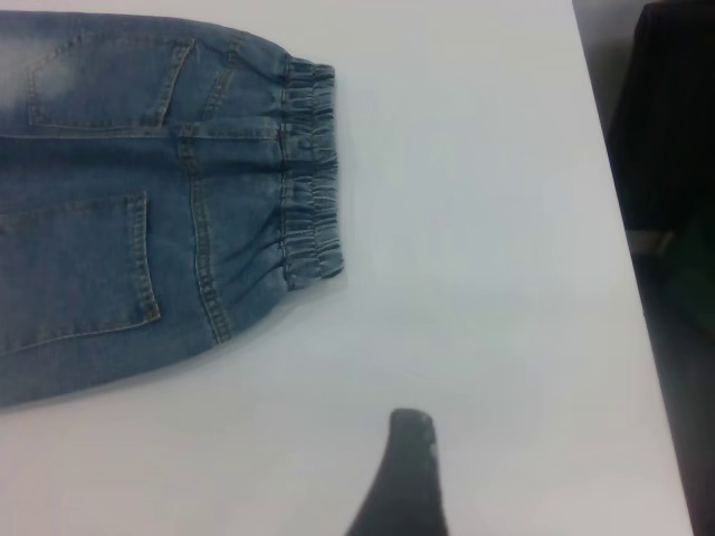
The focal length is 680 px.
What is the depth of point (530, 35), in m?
0.601
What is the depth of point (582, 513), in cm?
38.0
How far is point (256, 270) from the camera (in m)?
0.468
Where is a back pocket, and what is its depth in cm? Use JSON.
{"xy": [75, 279], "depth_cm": 47.1}
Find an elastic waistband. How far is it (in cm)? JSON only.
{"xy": [308, 207], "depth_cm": 49.6}
